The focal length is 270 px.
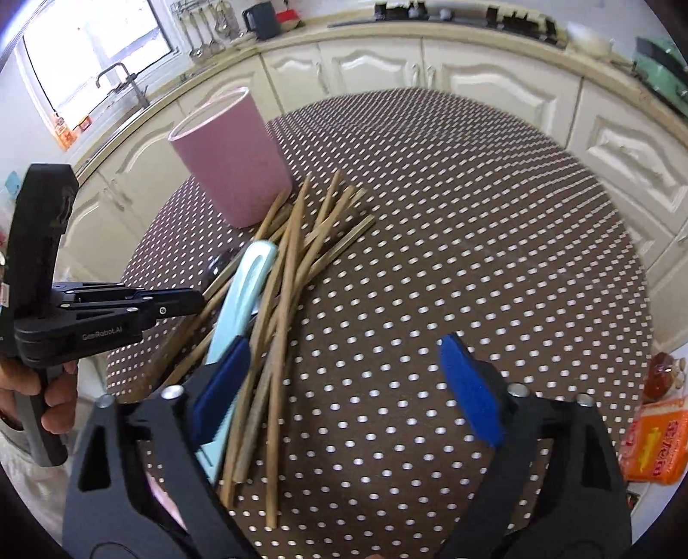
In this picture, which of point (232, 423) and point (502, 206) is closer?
point (232, 423)

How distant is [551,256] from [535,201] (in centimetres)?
6.1

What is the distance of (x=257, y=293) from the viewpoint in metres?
0.188

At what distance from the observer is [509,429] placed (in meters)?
0.052

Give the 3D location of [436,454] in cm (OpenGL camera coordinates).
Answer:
(5.3, -10.9, -11.8)

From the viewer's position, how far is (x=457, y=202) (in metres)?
0.210

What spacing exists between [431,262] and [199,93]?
1205 millimetres

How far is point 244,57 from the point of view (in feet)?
2.866

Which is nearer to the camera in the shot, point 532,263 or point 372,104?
point 532,263

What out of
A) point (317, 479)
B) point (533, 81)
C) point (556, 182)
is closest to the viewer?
point (317, 479)

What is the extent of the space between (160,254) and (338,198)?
0.232 metres

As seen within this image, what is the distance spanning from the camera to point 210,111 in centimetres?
21.1

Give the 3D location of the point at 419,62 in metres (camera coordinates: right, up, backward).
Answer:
(0.219, 0.600, -0.593)

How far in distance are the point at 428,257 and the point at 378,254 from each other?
1.48 inches

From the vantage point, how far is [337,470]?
4.88 inches

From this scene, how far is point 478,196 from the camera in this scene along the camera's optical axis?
0.686ft

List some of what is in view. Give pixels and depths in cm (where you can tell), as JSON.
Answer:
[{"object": "orange packet", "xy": [658, 438]}, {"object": "knife", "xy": [241, 296], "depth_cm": 18.4}]

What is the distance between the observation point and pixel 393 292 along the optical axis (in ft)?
0.592
